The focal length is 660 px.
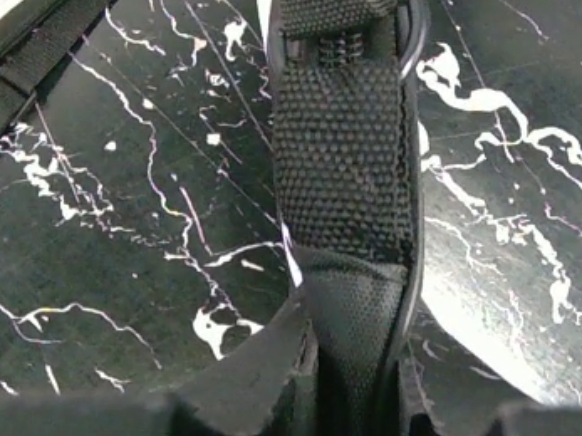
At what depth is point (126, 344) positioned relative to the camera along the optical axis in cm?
31.5

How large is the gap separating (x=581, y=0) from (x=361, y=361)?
0.31 metres

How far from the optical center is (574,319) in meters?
0.32

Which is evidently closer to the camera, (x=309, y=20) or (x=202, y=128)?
(x=309, y=20)

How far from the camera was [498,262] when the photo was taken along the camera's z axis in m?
0.32

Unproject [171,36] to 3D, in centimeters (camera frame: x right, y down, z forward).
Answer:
(-5.9, -9.1, 33.3)

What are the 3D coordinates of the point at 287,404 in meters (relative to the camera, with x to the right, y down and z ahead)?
(0.000, 0.023, 0.082)

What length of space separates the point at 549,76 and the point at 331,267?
272 mm

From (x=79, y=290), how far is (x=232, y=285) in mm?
70

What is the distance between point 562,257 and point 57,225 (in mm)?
248

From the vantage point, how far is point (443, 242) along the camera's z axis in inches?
12.66

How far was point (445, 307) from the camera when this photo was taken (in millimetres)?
318

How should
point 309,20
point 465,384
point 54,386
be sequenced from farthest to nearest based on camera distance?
point 54,386, point 309,20, point 465,384

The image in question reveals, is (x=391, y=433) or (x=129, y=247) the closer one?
(x=391, y=433)

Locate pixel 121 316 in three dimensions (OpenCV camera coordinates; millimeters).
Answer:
(-78, 46, 317)

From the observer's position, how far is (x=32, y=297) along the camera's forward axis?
318 mm

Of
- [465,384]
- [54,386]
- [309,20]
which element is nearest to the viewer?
[465,384]

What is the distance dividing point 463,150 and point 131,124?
0.17 meters

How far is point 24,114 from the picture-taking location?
0.32 meters

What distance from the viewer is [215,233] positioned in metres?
0.32

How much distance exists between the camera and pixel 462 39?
334mm

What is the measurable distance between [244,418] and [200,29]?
0.950 feet
